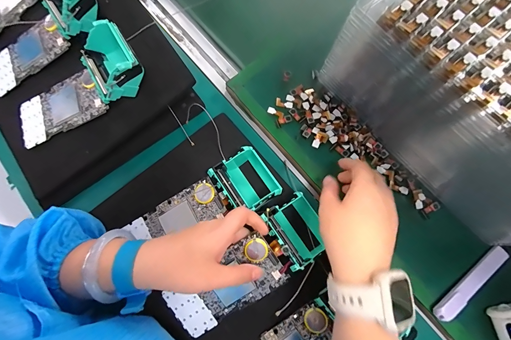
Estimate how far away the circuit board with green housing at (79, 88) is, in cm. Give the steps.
Endpoints: (19, 112), (133, 51)
True span: about 15.8 cm
Span in pixels = sqrt((133 - 19)^2 + (112 - 51)^2) = 129 px
Focal length: about 270 px
Distance = focal length * true span / span in pixels = 270 * 15.8 / 129 = 33.1 cm
